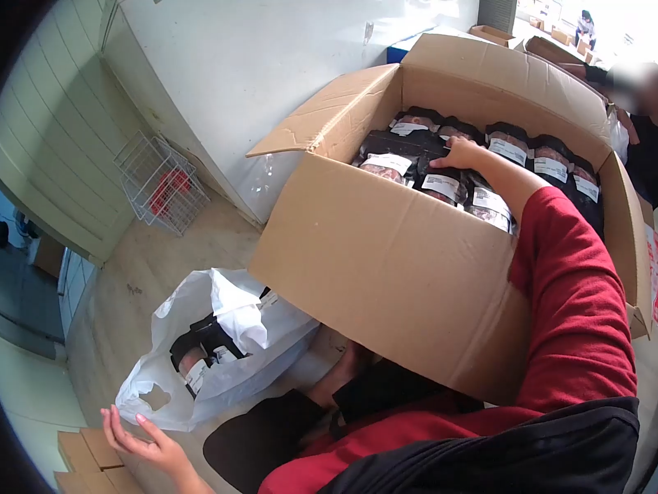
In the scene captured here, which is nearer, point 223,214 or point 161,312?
point 161,312

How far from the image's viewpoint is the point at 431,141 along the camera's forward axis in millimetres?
512

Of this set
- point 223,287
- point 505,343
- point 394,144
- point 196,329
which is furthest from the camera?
point 196,329

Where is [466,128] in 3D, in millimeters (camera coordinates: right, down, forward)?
(347, -311, 532)

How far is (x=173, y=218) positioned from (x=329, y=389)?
0.893 meters

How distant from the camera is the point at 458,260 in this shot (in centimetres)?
27.5

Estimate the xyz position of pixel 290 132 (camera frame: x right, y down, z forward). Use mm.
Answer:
(-81, -228, 466)

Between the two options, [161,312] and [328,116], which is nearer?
[161,312]

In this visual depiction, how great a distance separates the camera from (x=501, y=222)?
359 mm

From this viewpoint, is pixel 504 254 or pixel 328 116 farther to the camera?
pixel 328 116

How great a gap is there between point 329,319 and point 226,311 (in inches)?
5.19

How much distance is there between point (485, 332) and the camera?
0.812 feet

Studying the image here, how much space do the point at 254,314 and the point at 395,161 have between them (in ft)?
1.198

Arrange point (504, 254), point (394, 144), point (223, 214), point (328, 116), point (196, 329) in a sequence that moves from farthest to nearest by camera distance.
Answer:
1. point (223, 214)
2. point (196, 329)
3. point (394, 144)
4. point (328, 116)
5. point (504, 254)

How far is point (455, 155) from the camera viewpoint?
0.387m

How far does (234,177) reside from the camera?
23.49 inches

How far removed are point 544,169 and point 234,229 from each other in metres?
0.946

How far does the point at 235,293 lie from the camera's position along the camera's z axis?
12.52 inches

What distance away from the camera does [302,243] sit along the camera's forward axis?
13.71 inches

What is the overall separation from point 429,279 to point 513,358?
0.151m

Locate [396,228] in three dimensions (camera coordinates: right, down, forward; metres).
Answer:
(0.083, -0.023, 0.307)

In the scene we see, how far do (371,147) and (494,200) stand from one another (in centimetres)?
28.2

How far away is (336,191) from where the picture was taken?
0.342 meters
